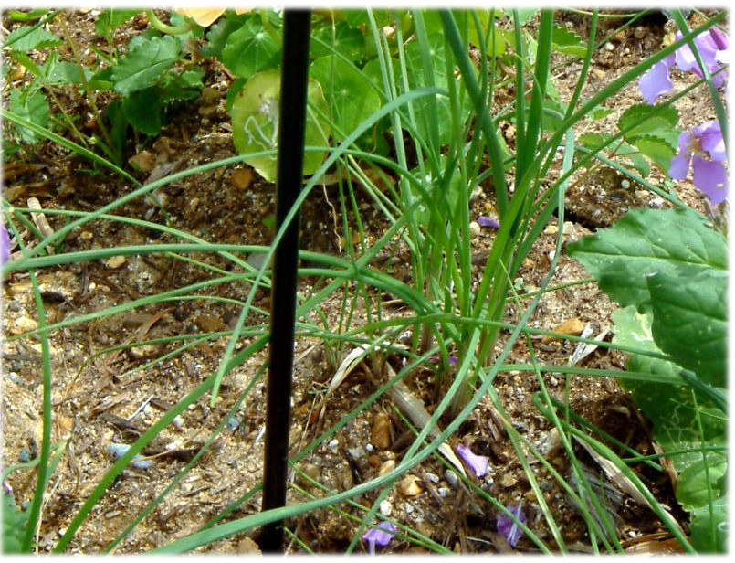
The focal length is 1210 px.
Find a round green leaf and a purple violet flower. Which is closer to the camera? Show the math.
Round green leaf: pixel (267, 123), depth ≈ 72.9 cm
Purple violet flower: pixel (687, 63), depth ≈ 61.6 cm
Depths: 61.6 < 72.9
Closer: purple violet flower
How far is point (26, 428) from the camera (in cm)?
66.9
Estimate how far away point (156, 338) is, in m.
0.72
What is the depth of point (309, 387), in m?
0.69
